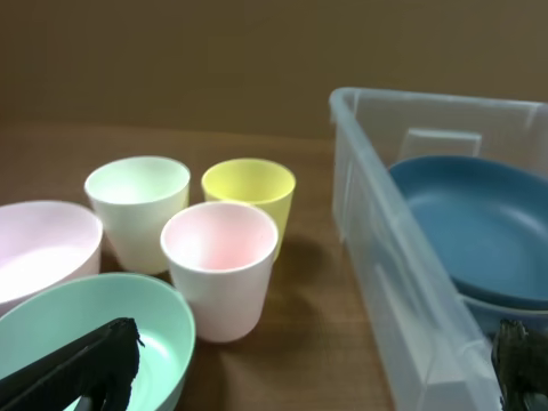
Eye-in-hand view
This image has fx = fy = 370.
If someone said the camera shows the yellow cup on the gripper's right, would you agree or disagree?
Disagree
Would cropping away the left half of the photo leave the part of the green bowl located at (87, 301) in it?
No
